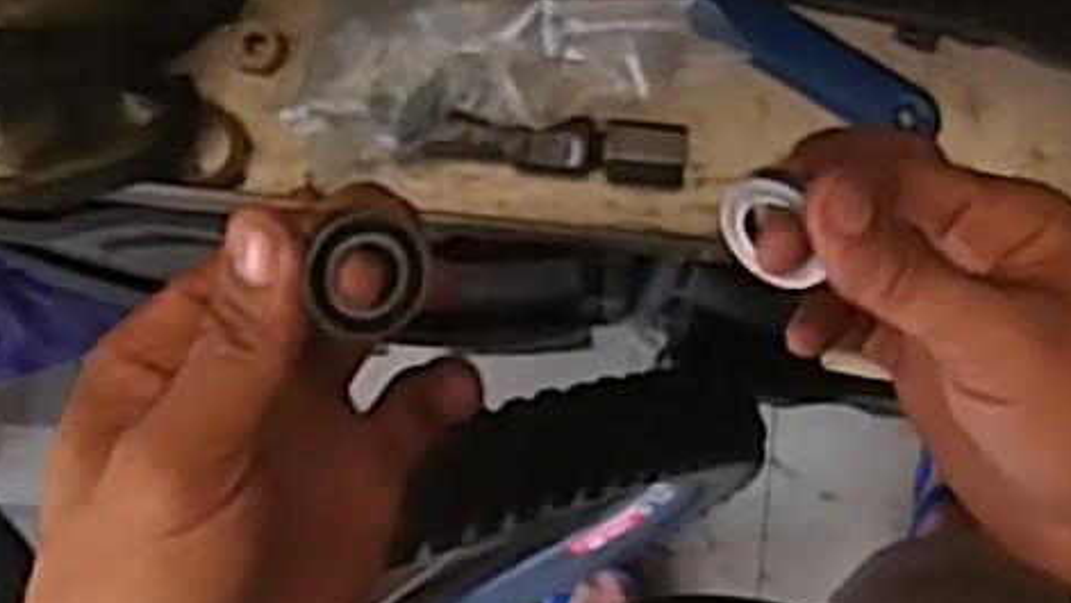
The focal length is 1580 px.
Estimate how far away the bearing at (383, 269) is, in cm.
35.9
